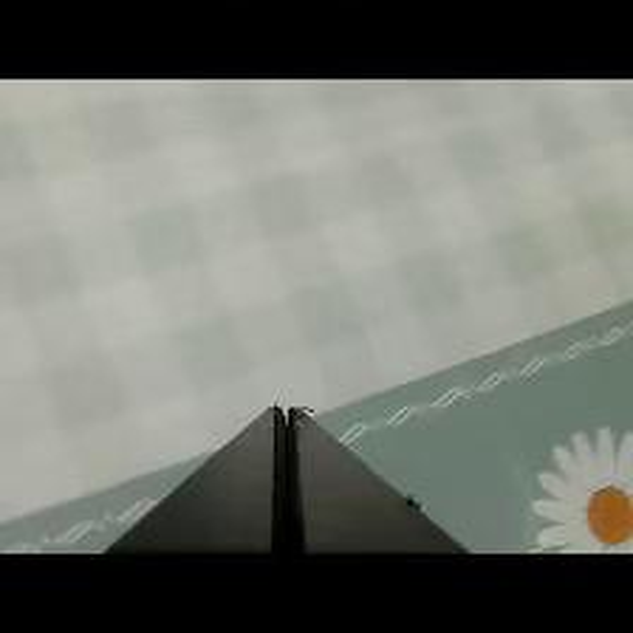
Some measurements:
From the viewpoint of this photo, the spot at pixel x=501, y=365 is 45.5cm away.
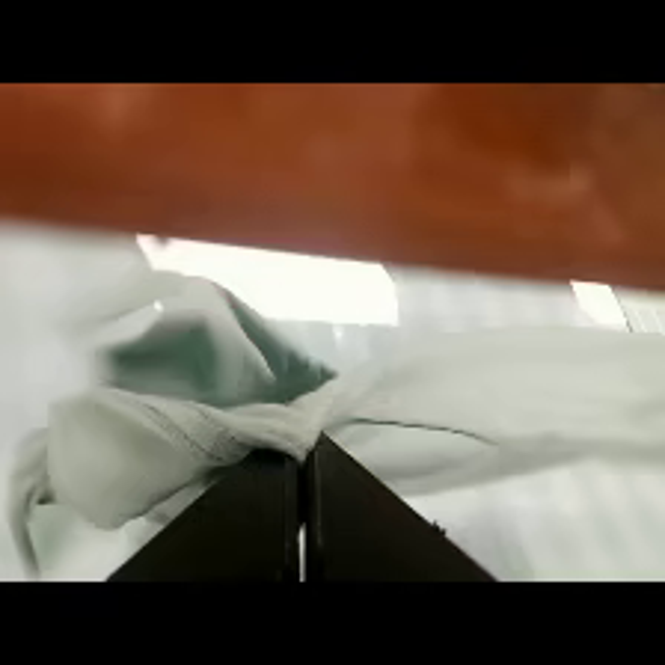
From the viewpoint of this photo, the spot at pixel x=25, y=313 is 54.6cm away.
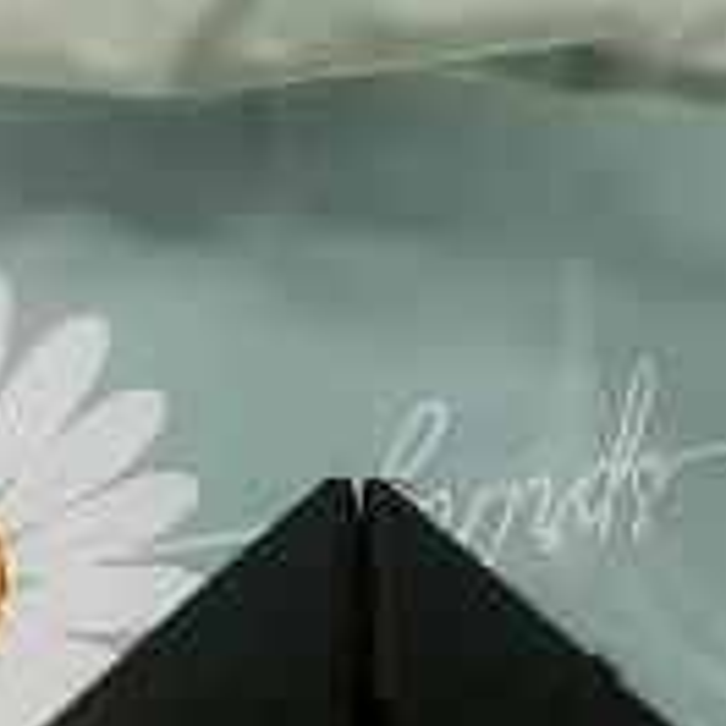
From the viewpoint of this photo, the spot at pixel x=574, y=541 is 32.6cm away.
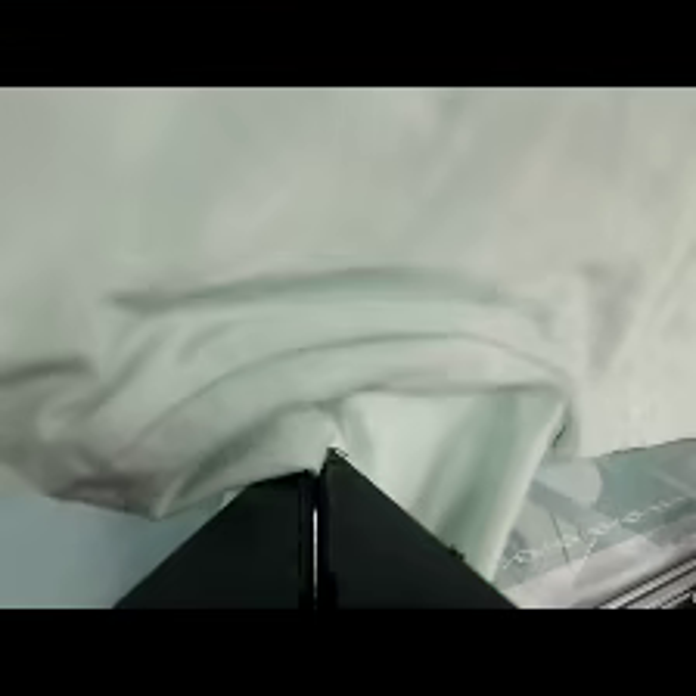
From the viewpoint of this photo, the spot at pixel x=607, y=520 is 40.2cm away.
